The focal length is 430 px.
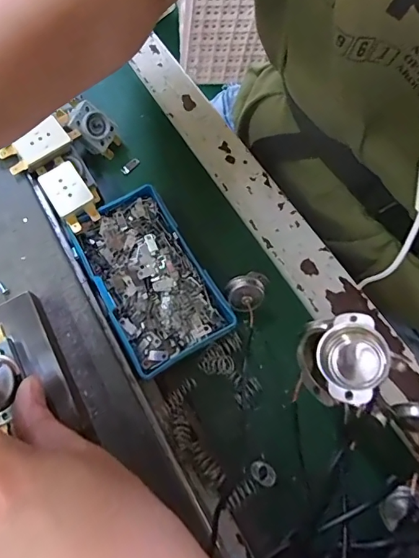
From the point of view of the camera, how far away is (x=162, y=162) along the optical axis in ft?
1.124

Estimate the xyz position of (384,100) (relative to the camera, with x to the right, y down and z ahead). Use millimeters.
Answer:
(104, -109, 265)

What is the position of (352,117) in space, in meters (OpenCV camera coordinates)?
(0.092, -0.107, 0.286)

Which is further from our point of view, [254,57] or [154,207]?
[254,57]

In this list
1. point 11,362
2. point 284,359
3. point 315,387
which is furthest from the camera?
point 284,359

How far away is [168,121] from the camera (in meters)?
0.349

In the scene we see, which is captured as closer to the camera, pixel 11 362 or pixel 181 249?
pixel 11 362

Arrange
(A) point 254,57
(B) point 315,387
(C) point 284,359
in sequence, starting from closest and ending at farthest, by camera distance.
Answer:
(B) point 315,387, (C) point 284,359, (A) point 254,57

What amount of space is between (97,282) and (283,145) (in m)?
0.195

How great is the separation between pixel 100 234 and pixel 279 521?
199 mm

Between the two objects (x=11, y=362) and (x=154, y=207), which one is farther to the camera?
(x=154, y=207)

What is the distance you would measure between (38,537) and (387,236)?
0.939ft

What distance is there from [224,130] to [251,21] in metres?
0.774

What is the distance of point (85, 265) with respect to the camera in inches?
11.55

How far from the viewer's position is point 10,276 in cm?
27.8

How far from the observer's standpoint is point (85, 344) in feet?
0.910

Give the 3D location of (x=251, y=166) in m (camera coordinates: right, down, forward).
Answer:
(0.033, -0.093, 0.349)

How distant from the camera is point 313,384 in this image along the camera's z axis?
0.201 metres

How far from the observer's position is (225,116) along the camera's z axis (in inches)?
18.26

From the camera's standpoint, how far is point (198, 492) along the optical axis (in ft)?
0.967

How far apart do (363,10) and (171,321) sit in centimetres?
21.6

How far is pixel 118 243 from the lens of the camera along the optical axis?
0.311m

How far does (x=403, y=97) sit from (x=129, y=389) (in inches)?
9.25
